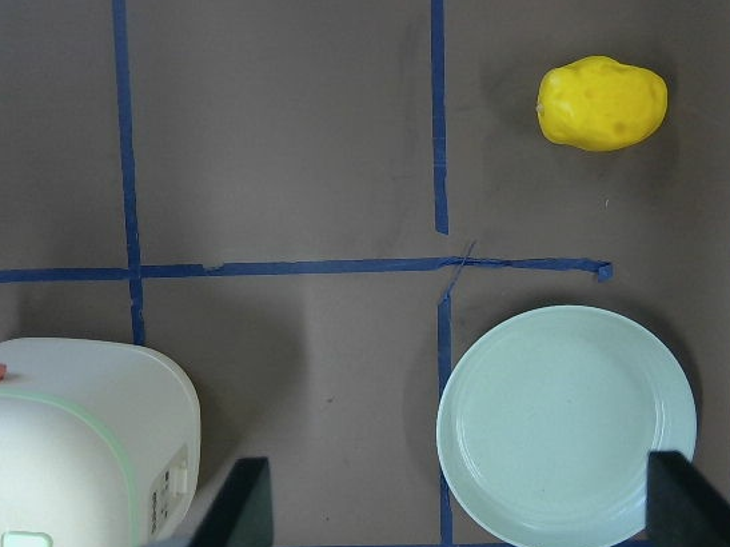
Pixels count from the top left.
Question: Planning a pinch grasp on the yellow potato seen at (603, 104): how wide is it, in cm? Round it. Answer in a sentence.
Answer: A gripper closing on the yellow potato seen at (603, 104) needs an opening of about 9 centimetres.

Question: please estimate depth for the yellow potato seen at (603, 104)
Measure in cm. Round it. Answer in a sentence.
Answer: The yellow potato seen at (603, 104) lies at roughly 42 centimetres from the camera.

